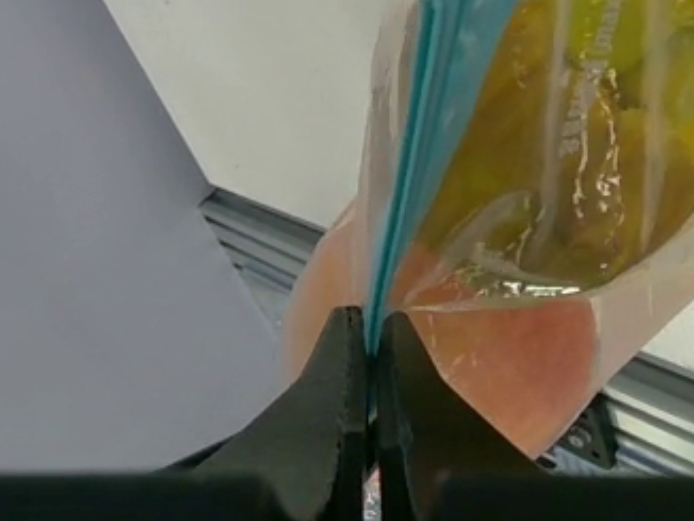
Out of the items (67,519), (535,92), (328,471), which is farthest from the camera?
(535,92)

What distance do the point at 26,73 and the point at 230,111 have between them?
6.72 inches

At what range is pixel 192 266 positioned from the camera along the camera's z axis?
30.11 inches

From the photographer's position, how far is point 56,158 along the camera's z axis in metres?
0.649

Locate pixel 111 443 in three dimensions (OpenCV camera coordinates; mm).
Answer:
(-209, 162, 761)

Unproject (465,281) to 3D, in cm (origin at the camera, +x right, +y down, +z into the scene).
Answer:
(2.2, 0.4, 15.7)

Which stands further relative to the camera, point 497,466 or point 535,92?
point 535,92

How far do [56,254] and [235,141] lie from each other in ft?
0.623

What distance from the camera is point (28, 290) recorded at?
2.189 ft

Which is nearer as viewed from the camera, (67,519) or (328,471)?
(67,519)

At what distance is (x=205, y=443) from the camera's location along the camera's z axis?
0.833m

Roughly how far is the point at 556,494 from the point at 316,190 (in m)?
0.518

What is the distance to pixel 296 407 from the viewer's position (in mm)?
98

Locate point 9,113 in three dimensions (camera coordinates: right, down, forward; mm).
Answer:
(-247, -108, 615)

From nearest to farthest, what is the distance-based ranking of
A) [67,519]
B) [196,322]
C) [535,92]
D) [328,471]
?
[67,519]
[328,471]
[535,92]
[196,322]

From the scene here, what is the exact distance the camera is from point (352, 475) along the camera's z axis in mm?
76

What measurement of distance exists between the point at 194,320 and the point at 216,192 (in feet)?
0.440

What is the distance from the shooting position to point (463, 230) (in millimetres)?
155

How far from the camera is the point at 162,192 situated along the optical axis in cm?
72.1

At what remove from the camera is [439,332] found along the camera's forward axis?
0.164 metres

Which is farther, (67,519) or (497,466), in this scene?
(497,466)

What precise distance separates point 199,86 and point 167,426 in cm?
36.3

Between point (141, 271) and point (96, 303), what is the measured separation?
4.6 centimetres
